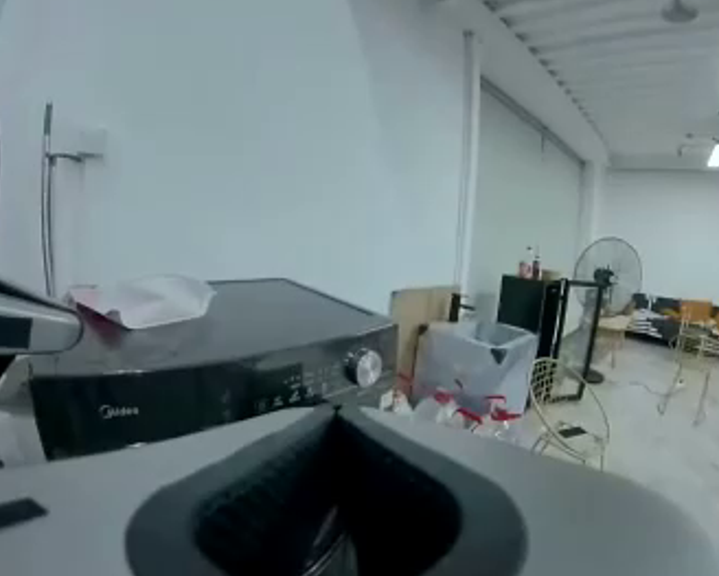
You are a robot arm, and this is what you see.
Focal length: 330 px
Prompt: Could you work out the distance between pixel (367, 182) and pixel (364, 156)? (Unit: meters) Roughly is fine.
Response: 0.13 m

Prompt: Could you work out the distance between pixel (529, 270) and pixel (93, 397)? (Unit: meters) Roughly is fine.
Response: 2.77 m

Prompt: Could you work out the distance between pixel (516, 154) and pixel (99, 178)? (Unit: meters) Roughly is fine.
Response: 3.26 m

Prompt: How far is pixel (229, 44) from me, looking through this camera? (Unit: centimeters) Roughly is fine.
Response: 97 cm

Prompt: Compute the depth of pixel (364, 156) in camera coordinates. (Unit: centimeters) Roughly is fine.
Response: 150 cm

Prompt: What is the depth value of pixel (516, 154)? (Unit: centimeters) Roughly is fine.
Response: 289 cm

